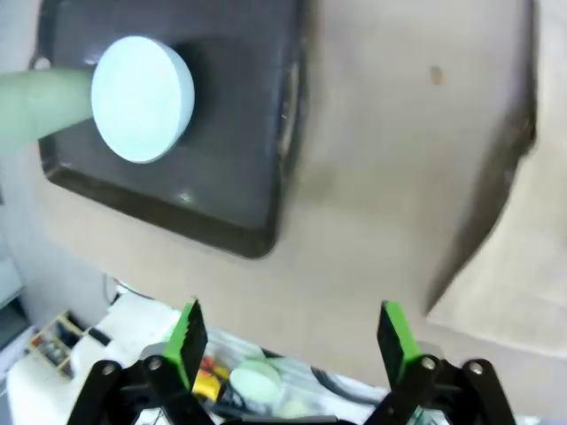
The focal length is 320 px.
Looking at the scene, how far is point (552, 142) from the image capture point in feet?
0.592

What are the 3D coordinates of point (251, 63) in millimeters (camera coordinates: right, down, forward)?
(-29, -134, 251)

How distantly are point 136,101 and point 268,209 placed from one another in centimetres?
15.8

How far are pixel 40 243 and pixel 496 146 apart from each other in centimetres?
320.8

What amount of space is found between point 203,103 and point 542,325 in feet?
1.315

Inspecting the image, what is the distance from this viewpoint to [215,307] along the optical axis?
1.317ft

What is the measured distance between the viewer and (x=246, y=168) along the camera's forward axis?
294 millimetres

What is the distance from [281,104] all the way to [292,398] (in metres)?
0.663

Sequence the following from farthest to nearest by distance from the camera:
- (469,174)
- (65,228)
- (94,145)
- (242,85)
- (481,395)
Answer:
(65,228), (94,145), (242,85), (469,174), (481,395)

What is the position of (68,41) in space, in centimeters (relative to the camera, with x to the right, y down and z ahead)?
(-28.3, -23.3, 30.2)

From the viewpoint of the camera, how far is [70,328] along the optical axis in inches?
99.76

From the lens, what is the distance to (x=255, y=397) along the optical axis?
63.5cm

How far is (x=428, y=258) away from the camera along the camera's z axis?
0.274 m

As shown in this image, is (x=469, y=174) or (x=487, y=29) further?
(x=469, y=174)

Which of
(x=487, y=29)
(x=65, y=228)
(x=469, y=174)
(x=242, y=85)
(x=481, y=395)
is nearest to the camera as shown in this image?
(x=481, y=395)

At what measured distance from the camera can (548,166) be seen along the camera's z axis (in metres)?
0.191

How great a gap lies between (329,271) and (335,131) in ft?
0.454

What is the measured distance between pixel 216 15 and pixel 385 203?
0.224 meters

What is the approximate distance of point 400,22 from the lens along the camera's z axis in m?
0.201

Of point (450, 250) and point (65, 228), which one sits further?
point (65, 228)

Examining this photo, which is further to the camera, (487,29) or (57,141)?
(57,141)

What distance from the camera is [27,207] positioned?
2.175m

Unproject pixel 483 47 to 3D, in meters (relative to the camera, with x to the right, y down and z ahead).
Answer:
(0.150, -0.131, 0.185)
